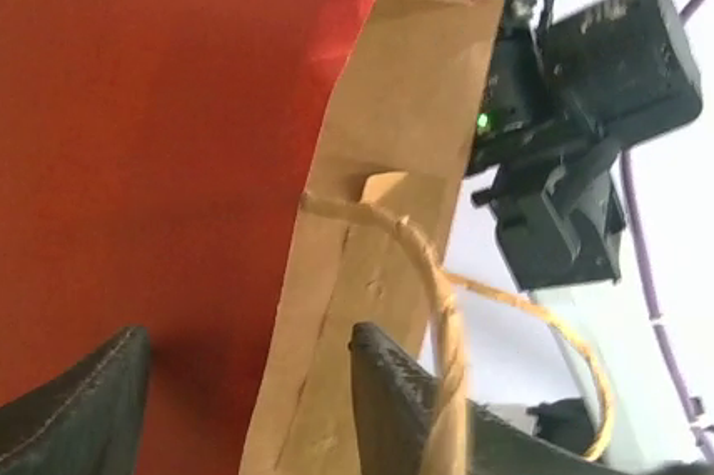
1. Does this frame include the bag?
Yes
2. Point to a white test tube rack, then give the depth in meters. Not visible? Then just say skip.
skip
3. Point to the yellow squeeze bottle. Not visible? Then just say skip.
skip
